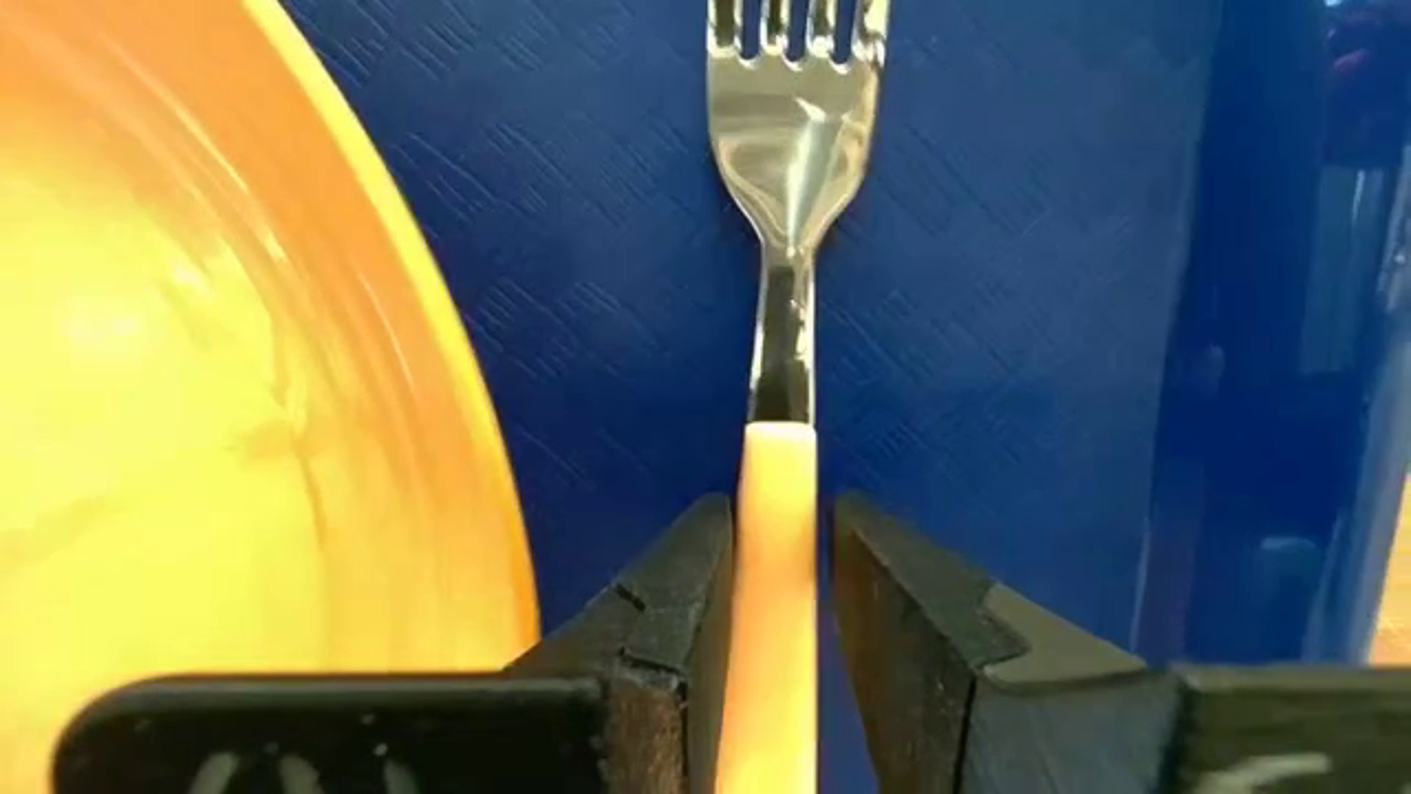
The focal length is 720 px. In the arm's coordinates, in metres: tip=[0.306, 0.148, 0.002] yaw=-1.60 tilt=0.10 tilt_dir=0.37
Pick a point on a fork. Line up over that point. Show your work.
Fork: at (788, 133)
Spot straight below the gripper: (786, 521)
Offset right in the picture: about -0.002 m
Offset up in the picture: about 0.057 m
Picture right, in the arm's axes = (cos(yaw), sin(yaw)) = (cos(-1.60), sin(-1.60)) = (-0.029, -1.000)
Picture up, in the arm's axes = (-sin(yaw), cos(yaw)) = (1.000, -0.029)
Move = offset right * picture right + offset up * picture up = -0.002 * (-0.029, -1.000) + 0.057 * (1.000, -0.029) = (0.057, 0.000) m
Target = tip + move = (0.306, 0.148) + (0.057, 0.000) = (0.363, 0.148) m
Distance to move = sqrt(0.057^2 + 0.000^2) = 0.057 m
Lined up to begin with (within 0.02 m)? 0.057 >= 0.02, so no
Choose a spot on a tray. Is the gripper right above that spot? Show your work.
Tray: at (1037, 331)
Spot straight below the gripper: (786, 521)
Offset right in the picture: about 0.040 m
Offset up in the picture: about 0.027 m
Picture right, in the arm's axes = (cos(yaw), sin(yaw)) = (cos(-1.60), sin(-1.60)) = (-0.029, -1.000)
Picture up, in the arm's axes = (-sin(yaw), cos(yaw)) = (1.000, -0.029)
Move = offset right * picture right + offset up * picture up = 0.040 * (-0.029, -1.000) + 0.027 * (1.000, -0.029) = (0.026, -0.041) m
Target = tip + move = (0.306, 0.148) + (0.026, -0.041) = (0.332, 0.107) m
Distance to move = sqrt(0.026^2 + (-0.041)^2) = 0.049 m
Lined up (within 0.02 m)? 0.049 >= 0.02, so no
